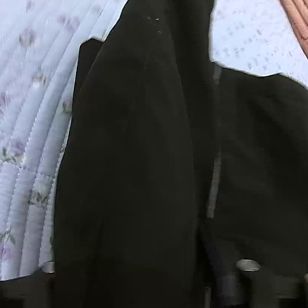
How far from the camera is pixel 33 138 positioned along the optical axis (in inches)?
4.62

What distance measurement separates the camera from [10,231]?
0.325 ft

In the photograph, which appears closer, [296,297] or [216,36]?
[296,297]

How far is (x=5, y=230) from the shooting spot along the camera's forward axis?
98 millimetres

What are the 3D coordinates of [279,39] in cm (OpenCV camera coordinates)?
(34.6, -32.1, 51.3)

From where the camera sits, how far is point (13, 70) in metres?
0.11

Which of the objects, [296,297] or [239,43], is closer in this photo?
[296,297]

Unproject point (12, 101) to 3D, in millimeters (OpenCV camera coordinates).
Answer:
(-81, -31, 112)

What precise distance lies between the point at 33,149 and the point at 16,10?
0.10 m

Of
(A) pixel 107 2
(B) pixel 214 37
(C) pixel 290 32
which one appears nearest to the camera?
(A) pixel 107 2

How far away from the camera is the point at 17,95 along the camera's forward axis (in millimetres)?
114

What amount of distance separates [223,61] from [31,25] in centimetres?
22.3

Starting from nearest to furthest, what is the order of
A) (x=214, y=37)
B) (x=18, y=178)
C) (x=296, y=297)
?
(x=296, y=297), (x=18, y=178), (x=214, y=37)

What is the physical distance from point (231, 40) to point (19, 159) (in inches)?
12.44

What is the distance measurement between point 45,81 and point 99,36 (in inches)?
2.36

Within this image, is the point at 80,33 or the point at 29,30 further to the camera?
the point at 80,33

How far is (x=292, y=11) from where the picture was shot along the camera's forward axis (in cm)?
76.6

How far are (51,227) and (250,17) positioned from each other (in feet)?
1.69

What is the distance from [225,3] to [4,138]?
1.321 ft

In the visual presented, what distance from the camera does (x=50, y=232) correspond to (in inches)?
4.44

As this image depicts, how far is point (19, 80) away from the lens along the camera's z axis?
0.12 metres

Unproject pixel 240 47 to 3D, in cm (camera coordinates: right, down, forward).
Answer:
(13.6, -16.8, 31.6)

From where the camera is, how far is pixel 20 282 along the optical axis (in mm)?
63
